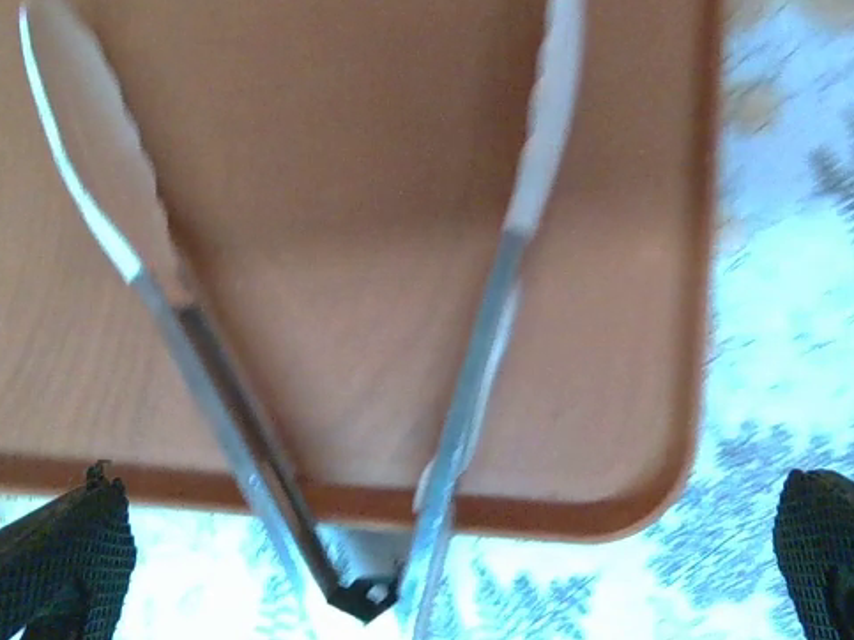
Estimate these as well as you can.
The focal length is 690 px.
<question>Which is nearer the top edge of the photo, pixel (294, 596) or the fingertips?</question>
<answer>the fingertips</answer>
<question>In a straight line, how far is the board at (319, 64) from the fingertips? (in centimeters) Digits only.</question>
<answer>16.8</answer>
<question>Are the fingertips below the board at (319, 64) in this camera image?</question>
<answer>yes</answer>
